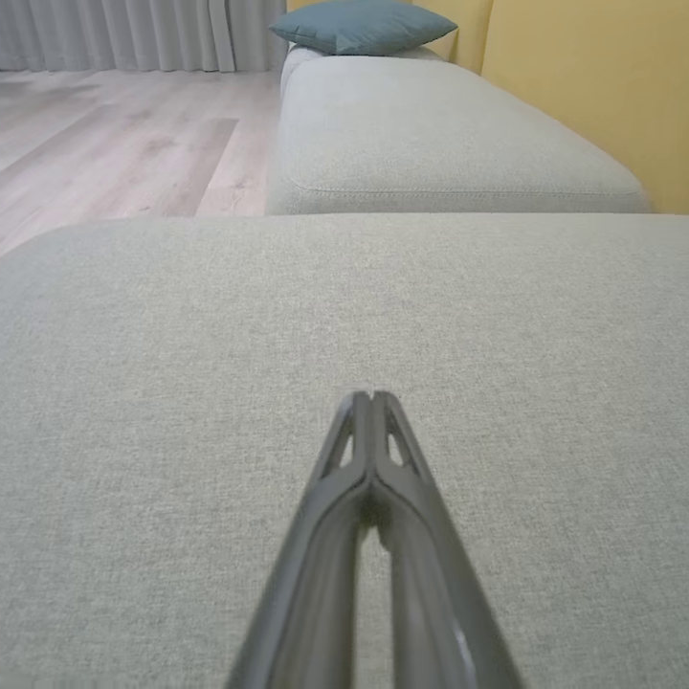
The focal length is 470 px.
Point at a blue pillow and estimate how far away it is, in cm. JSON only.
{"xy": [344, 27], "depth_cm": 143.5}
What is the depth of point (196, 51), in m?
3.089
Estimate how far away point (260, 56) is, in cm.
318.2
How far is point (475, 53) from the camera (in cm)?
147.7
